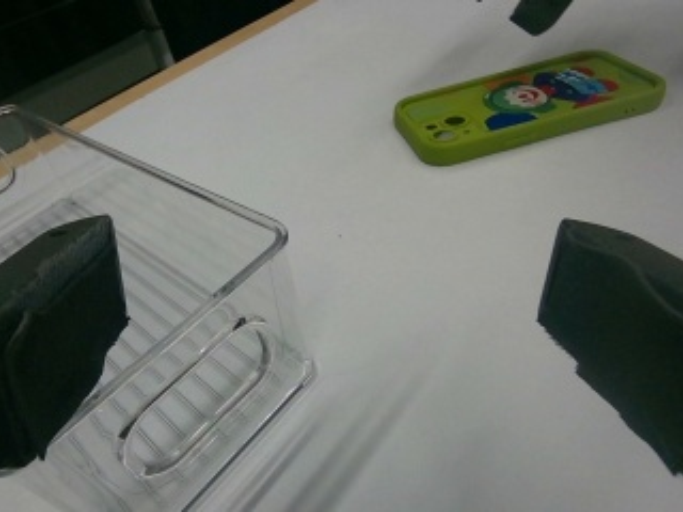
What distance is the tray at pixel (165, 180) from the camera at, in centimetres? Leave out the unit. 18.0
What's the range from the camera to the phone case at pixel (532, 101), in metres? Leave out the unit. 0.308
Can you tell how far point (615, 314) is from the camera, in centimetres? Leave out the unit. 8.0
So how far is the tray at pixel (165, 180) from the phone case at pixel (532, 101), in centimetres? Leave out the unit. 24.1
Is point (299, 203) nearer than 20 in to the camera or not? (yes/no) yes
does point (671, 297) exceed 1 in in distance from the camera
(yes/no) yes
